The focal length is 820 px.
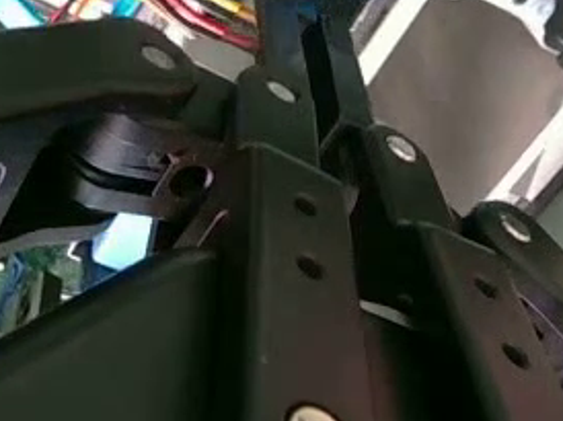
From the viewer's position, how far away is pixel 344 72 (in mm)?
141

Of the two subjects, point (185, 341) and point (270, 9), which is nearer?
point (185, 341)

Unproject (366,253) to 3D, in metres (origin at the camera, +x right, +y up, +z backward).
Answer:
(0.012, -0.006, -0.114)

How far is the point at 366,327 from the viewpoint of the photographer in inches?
3.69

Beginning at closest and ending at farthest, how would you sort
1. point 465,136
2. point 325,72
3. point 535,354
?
point 535,354 → point 325,72 → point 465,136

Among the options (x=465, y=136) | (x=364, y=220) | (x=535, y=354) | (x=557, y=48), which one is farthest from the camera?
(x=465, y=136)

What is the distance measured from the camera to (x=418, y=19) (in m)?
0.301

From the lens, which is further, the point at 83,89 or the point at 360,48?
the point at 360,48

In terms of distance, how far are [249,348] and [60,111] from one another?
3.8cm

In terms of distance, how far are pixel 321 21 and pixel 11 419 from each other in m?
0.106

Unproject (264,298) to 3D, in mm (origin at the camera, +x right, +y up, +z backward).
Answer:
(-2, -8, -79)

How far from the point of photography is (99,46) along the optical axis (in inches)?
4.06

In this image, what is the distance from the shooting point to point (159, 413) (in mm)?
71

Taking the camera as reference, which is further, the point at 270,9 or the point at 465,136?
the point at 465,136

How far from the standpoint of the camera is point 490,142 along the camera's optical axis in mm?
209

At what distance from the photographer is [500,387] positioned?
0.272 feet

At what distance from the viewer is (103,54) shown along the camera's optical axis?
0.102m

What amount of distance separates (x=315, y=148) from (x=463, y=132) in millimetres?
134

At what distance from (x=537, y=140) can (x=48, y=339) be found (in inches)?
5.23

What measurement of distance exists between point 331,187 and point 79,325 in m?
0.039

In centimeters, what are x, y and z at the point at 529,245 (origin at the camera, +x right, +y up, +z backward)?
(3.6, -0.5, -12.1)

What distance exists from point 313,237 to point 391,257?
2.1cm

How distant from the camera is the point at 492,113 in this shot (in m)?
0.219
